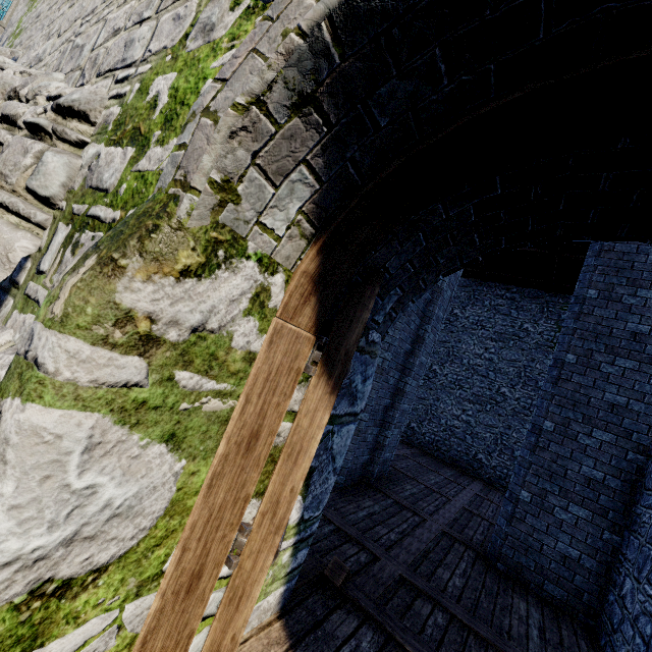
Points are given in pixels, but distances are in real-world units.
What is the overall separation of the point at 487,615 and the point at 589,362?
5041 millimetres

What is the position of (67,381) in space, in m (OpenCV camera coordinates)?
(-0.86, 0.18, 1.08)

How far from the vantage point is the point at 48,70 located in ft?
13.1

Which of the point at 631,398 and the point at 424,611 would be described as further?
the point at 631,398

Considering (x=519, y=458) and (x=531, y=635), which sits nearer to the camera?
(x=531, y=635)

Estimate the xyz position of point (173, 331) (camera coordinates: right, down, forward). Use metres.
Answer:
(-0.61, 0.02, 1.30)

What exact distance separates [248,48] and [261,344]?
123cm

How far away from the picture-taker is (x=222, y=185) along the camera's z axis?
1.27m

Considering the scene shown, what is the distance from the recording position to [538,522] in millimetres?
6410

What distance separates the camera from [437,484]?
37.0 ft

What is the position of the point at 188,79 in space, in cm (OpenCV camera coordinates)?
(-73, -131, 173)

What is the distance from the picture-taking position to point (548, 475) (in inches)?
257

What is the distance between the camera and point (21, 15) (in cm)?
823

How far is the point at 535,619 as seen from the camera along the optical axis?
17.0 ft

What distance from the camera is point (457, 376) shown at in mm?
17547

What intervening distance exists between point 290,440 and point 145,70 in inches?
102

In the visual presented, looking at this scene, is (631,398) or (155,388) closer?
(155,388)

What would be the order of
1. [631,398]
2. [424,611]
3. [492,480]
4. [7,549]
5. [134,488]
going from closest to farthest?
[7,549], [134,488], [424,611], [631,398], [492,480]

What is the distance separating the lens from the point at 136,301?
3.83ft

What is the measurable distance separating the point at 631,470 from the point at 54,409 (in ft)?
27.8

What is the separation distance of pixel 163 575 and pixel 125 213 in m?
1.80

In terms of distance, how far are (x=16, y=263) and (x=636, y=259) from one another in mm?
9765

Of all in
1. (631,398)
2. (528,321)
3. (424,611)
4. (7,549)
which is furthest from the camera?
(528,321)
